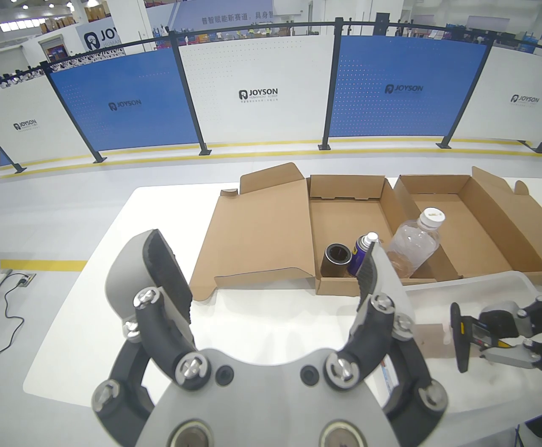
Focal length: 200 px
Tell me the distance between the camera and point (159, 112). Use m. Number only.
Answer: 2.23
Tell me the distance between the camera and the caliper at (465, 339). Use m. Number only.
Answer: 0.20
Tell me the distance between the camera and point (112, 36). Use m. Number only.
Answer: 2.40
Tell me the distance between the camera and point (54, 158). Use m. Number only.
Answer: 2.71
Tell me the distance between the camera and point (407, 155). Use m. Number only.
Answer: 2.22
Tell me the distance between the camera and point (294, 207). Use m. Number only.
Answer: 0.50
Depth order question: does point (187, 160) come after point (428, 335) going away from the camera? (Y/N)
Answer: Y.
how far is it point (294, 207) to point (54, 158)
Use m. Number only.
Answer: 3.96
